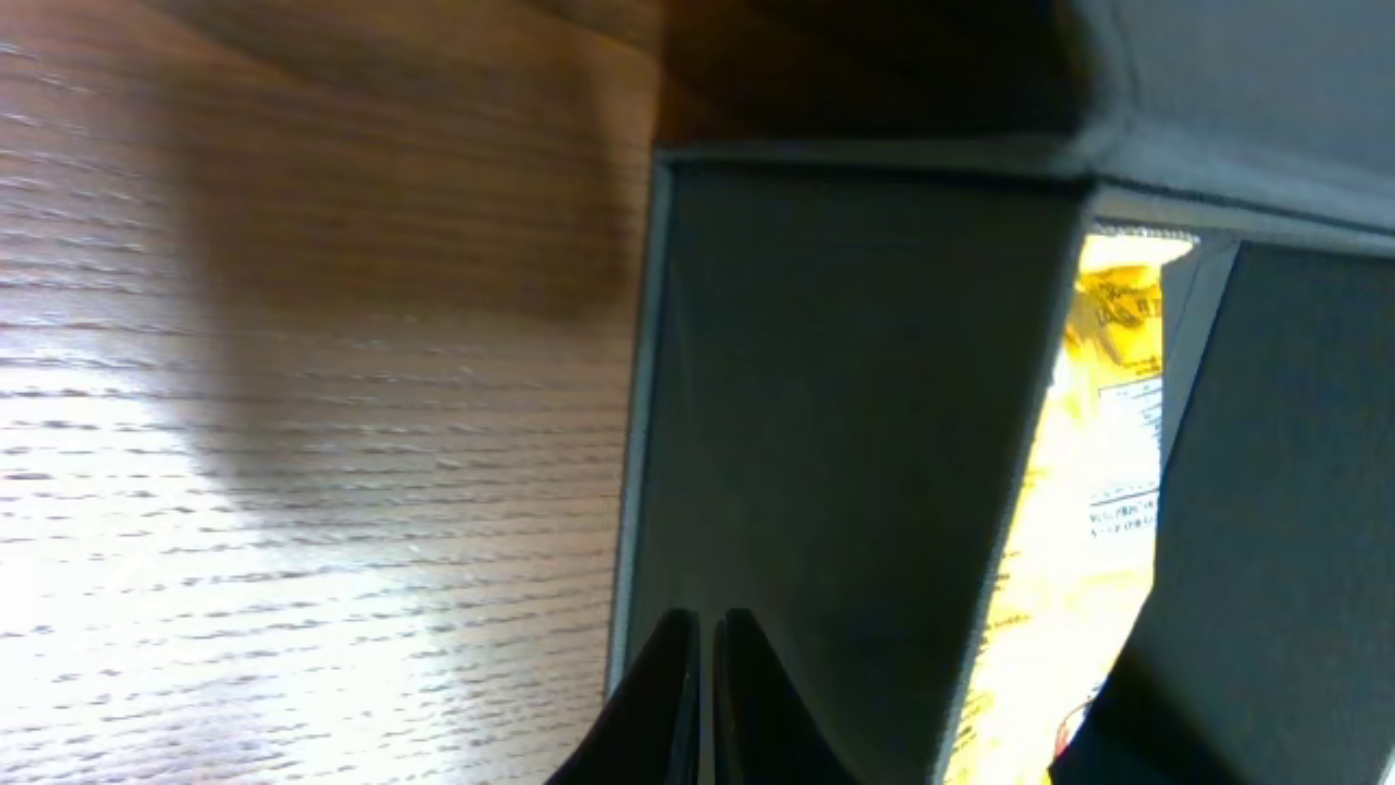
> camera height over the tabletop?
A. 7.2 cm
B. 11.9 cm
B
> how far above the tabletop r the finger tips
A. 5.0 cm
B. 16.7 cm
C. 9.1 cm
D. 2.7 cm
A
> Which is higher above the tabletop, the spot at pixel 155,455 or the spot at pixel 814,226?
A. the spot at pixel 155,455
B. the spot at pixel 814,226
B
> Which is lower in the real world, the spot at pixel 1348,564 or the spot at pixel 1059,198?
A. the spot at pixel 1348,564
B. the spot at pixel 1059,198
A
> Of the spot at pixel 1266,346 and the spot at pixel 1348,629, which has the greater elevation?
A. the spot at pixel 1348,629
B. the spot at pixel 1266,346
A
